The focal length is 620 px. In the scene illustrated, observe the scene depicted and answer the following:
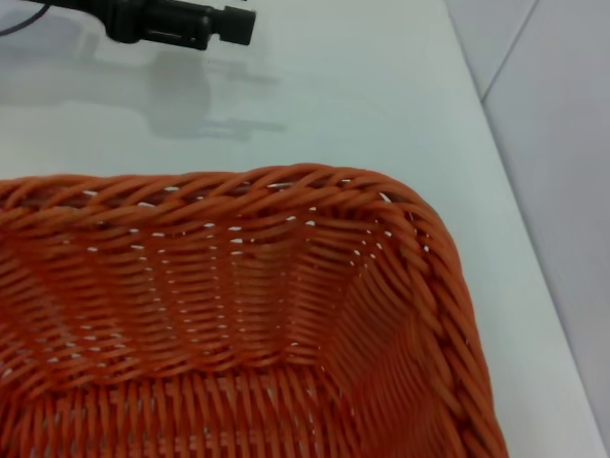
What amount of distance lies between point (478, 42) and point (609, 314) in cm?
27.5

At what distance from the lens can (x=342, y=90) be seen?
0.476 metres

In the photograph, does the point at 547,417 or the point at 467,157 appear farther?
the point at 467,157

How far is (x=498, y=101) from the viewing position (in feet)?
1.572

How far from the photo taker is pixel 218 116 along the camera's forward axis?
0.428 m

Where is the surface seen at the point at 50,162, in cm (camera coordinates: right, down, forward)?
(-15.1, -4.0, 37.3)

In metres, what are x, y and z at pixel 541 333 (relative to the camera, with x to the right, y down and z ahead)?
(0.138, 0.061, 0.364)

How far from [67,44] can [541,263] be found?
356 mm

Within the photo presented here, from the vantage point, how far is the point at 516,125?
447 mm

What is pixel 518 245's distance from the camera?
1.337ft

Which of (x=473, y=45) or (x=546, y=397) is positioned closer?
(x=546, y=397)

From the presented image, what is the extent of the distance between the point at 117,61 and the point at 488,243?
28.4cm

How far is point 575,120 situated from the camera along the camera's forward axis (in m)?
0.381

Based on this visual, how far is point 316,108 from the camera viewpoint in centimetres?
45.5

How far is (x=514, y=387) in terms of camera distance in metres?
0.338

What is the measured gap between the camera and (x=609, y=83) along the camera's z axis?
356 mm

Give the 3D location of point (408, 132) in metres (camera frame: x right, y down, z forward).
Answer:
(0.076, -0.071, 0.458)

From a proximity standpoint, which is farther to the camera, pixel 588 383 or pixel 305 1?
pixel 305 1

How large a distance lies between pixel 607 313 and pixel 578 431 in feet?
0.211

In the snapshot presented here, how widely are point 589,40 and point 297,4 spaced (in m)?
0.257

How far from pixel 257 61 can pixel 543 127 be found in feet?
0.697
